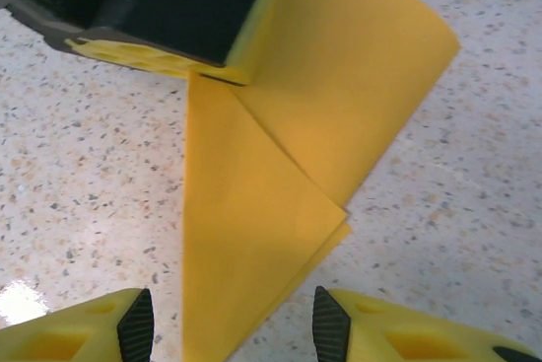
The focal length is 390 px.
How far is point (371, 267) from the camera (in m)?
0.149
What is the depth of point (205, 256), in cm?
15.6
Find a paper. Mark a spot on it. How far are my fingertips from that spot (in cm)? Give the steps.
Where the fingertips would meet: pixel (233, 308), depth ~ 9.3 cm
Paper: pixel (357, 49), depth ~ 17.7 cm
Ahead = object depth - fingertip depth = 17.7 - 9.3 = 8.4 cm
Right of the fingertips ~ 5.8 cm
Down from the fingertips ~ -8.7 cm
Total distance = sqrt(ahead**2 + right**2 + down**2) = sqrt(8.4**2 + 5.8**2 + (-8.7)**2) = 13.4 cm
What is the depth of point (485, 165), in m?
0.157
